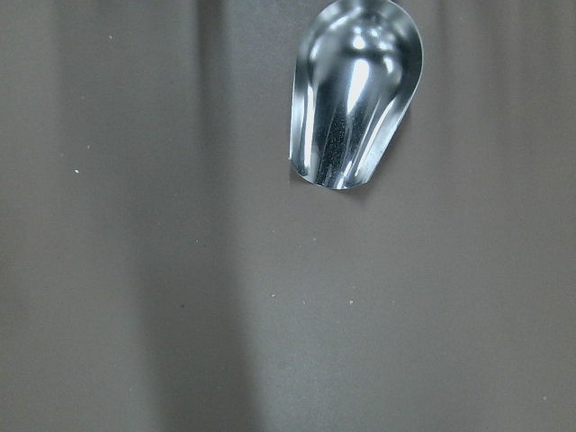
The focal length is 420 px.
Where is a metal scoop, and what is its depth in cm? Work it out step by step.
Location: (353, 94)
Opposite edges: (293, 82), (410, 103)
Apparent size = sqrt((410 - 293)^2 + (103 - 82)^2) = 119 px
Physical size: about 9.4 cm
Distance from the camera = focal length * physical size / apparent size = 420 * 9.4 / 119 = 33.2 cm
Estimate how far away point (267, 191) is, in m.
0.357
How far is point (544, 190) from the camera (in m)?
0.355
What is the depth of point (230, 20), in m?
0.354
